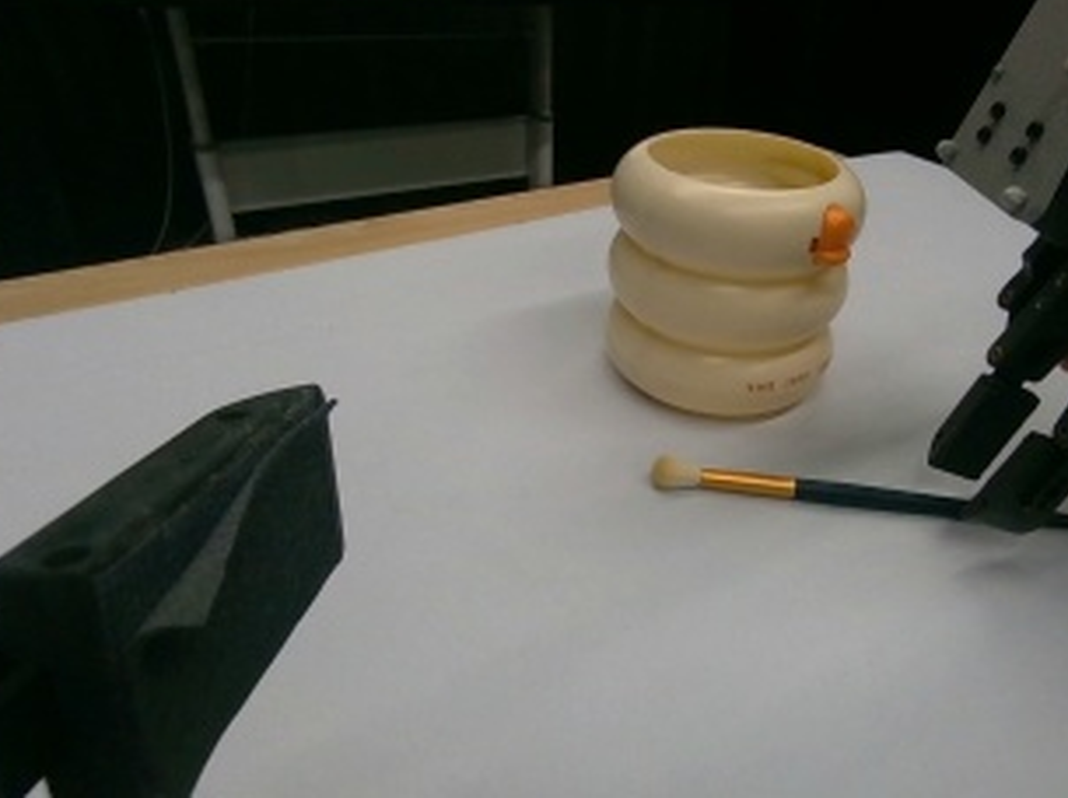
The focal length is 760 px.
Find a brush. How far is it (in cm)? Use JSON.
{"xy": [674, 474], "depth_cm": 28.3}
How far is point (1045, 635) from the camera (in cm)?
24.1
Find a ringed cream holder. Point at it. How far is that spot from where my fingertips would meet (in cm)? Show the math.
Where the fingertips would meet: at (699, 429), depth ≈ 11.4 cm
Ringed cream holder: at (740, 201), depth ≈ 27.3 cm
Forward = object depth - fingertip depth = 27.3 - 11.4 = 15.9 cm
Right of the fingertips ≈ 2.8 cm
Down from the fingertips ≈ -7.1 cm
Straight-line distance = sqrt(forward^2 + right^2 + down^2) = sqrt(15.9^2 + 2.8^2 + (-7.1)^2) = 17.6 cm
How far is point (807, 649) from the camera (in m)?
0.230
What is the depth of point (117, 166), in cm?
142.0
